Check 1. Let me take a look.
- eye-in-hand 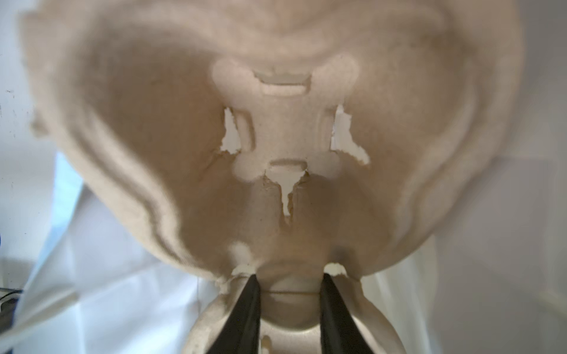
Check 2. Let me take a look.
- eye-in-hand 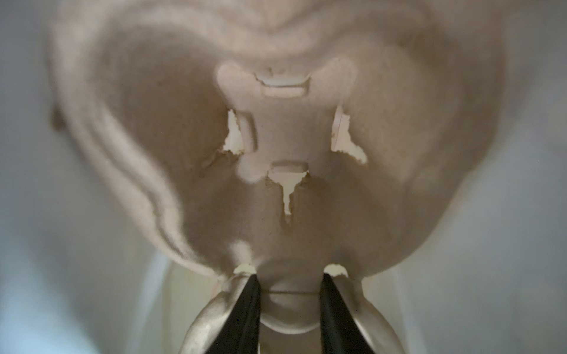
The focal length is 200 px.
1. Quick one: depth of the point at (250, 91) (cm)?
6.7 centimeters.
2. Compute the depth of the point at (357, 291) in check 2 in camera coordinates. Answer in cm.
8.2 centimeters.
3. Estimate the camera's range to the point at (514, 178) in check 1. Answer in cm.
29.7 centimeters.
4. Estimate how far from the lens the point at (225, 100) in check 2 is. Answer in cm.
7.3 centimeters.
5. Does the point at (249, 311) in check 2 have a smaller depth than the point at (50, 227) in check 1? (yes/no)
Yes.
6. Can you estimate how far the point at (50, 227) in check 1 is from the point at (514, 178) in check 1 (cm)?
73.7 centimeters.
